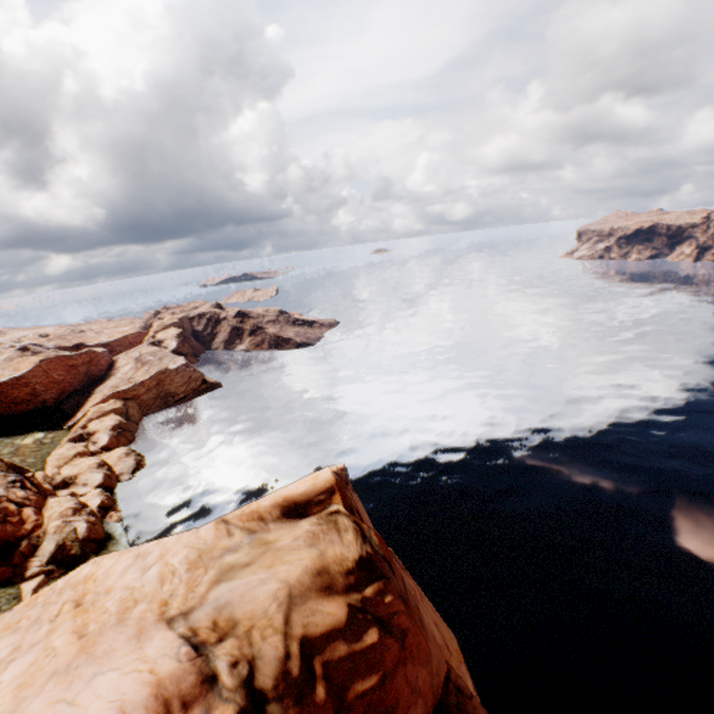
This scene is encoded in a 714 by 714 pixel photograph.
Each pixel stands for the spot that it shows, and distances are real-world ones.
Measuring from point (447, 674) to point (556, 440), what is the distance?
47497 mm

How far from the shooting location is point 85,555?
40.8m

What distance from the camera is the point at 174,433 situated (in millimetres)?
70060

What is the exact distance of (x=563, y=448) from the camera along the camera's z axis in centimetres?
5474

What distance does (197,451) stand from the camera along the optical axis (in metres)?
63.0

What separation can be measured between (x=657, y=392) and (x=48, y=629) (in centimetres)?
7452

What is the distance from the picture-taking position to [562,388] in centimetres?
7159

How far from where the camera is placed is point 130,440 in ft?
222

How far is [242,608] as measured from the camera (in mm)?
11410

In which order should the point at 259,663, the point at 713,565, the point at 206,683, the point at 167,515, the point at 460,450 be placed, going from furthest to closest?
the point at 460,450, the point at 167,515, the point at 713,565, the point at 259,663, the point at 206,683

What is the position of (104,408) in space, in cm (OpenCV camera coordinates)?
(-4068, 862, 7063)

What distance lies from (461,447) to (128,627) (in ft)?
165

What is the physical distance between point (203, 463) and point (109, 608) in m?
50.9

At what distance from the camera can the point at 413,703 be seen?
11740mm

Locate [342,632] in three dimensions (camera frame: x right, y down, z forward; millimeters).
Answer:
(-403, 7281, 11708)

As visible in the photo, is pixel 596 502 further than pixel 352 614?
Yes

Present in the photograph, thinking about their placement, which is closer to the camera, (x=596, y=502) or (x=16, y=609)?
(x=16, y=609)

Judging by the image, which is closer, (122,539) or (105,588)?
(105,588)

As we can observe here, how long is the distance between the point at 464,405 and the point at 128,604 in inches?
2426

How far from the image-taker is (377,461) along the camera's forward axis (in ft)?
183

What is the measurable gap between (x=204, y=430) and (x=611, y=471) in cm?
5431

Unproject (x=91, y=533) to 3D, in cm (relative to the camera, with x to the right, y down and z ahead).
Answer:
(-2628, 1763, 4277)

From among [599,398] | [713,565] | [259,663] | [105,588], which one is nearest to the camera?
[259,663]
